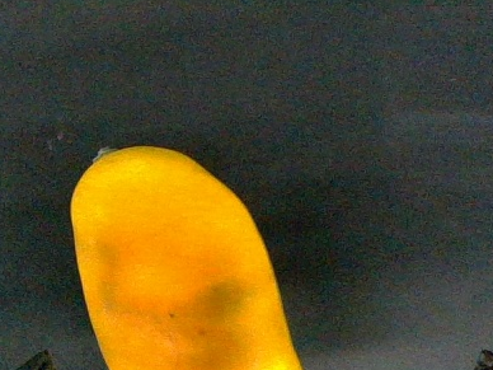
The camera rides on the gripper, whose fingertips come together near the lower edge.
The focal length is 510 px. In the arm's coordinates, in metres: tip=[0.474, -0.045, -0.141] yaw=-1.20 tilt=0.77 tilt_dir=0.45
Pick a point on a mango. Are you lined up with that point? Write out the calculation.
Mango: pixel (186, 307)
Going straight down, the gripper lands at: (250, 367)
Error right in the image ≈ -0.019 m
Error up in the image ≈ 0.017 m
Image right, in the arm's axes = (cos(yaw), sin(yaw)) = (cos(-1.20), sin(-1.20)) = (0.362, -0.932)
Image up, in the arm's axes = (-sin(yaw), cos(yaw)) = (0.932, 0.362)
Move = error right × image right + error up × image up = -0.019 × (0.362, -0.932) + 0.017 × (0.932, 0.362) = (0.009, 0.024) m
Goal = tip + move = (0.474, -0.045) + (0.009, 0.024) = (0.483, -0.021) m
Distance to move = √(0.009² + 0.024²) = 0.026 m
Lined up (within 0.02 m)? 0.026 ≥ 0.02, so no
